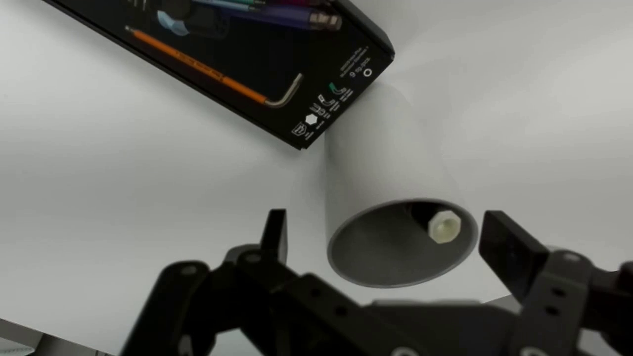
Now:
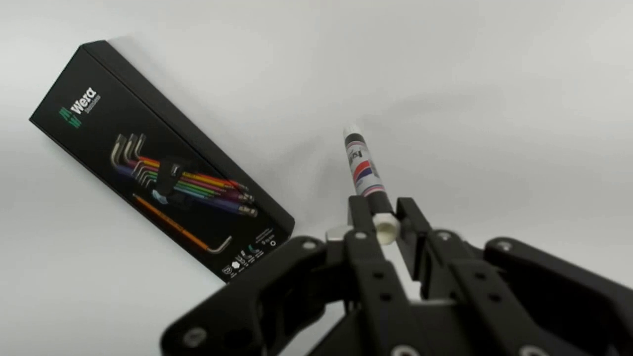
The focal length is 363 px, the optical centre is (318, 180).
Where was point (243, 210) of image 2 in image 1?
[317, 22]
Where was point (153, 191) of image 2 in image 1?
[158, 13]
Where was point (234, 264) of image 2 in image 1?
[309, 118]
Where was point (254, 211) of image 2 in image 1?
[336, 20]
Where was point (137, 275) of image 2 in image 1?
[167, 164]
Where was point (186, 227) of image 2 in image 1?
[227, 71]
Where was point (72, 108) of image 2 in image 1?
out of view
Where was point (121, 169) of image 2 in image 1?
out of view
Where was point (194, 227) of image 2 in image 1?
[240, 69]
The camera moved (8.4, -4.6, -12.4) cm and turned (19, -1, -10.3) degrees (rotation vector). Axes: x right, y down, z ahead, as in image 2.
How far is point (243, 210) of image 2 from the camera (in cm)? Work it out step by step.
In image 1: (317, 22)
Lens distortion: small
With the camera's turn undone = (317, 22) rotated by (-19, 1, 10.3) degrees = (339, 153)
Shift in x = 339 - 243 = 96 px
Pixels from centre = 339 - 318 = 21 px
Depth = (focal length * move right - pixels from centre * move ahead) / shift = (363 * 8.4 - 21 * (-12.4)) / 96 = (3049.2 - (-260.4)) / 96 = 3309.6 / 96 = 34.5 cm
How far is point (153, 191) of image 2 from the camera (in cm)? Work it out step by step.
In image 1: (158, 13)
Lens distortion: small
With the camera's turn undone = (158, 13) rotated by (-19, 1, 10.3) degrees = (199, 122)
Shift in y = 122 - 191 = -69 px
Pixels from centre = 122 - 180 = -58 px
Depth = (focal length * move down - pixels from centre * move ahead) / shift = (363 * (-4.6) - (-58) * (-12.4)) / (-69) = (-1669.8 - 719.2) / (-69) = -2389 / (-69) = 34.6 cm
